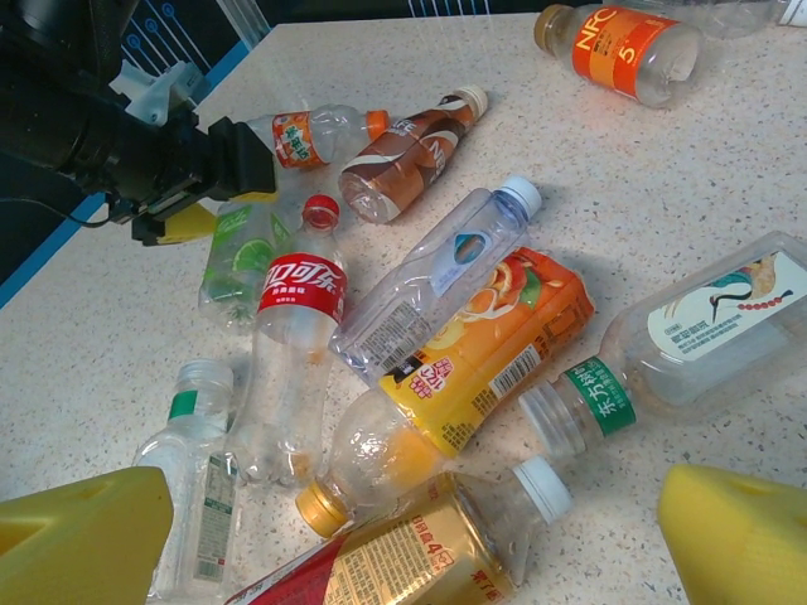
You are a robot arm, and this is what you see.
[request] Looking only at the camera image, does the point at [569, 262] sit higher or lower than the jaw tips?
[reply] Higher.
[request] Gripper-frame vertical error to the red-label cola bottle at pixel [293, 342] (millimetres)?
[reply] 98 mm down.
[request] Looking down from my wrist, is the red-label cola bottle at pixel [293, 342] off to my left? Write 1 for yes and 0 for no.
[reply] 1
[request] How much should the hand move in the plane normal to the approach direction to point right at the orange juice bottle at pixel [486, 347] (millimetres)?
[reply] 42 mm right and 67 mm down.
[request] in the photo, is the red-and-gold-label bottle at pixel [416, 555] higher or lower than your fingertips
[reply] Lower.
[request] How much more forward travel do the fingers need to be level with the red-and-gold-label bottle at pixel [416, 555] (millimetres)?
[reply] 79 mm.
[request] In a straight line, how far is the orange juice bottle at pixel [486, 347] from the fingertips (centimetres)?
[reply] 18.3 cm.
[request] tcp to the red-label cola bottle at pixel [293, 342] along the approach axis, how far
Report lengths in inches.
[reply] 8.8 in.
